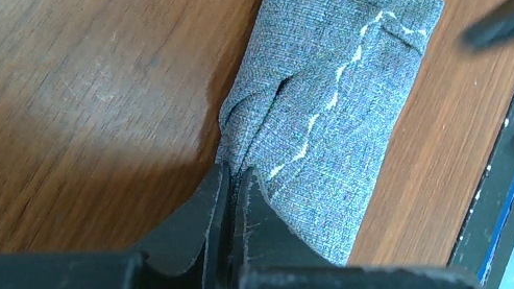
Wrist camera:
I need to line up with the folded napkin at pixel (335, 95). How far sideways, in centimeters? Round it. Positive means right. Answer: 4
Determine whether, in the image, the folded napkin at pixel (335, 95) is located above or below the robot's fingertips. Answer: above
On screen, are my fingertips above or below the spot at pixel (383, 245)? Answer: above
